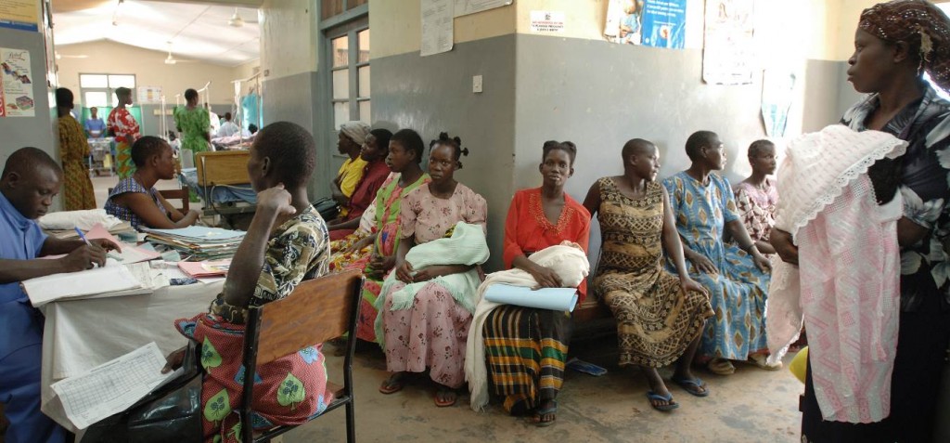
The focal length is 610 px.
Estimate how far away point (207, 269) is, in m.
2.38
